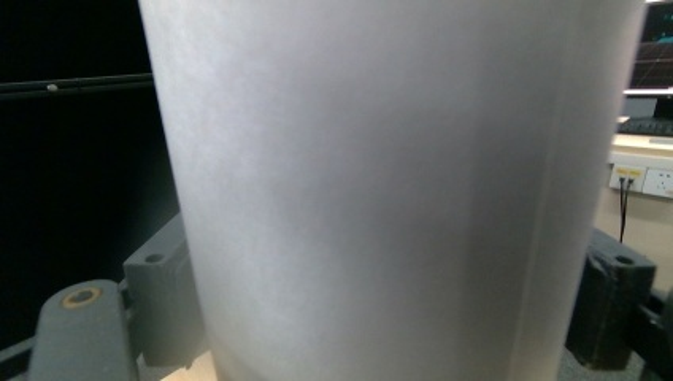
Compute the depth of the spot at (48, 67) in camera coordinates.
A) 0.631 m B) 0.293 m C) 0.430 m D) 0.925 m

D

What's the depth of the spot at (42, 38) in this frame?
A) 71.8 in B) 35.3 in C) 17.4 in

B

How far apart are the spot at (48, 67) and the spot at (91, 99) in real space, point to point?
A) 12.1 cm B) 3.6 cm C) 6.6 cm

A

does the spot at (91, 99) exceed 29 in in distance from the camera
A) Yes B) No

A

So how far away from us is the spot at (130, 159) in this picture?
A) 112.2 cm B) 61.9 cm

A

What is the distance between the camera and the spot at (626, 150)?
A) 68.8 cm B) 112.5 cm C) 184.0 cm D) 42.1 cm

B

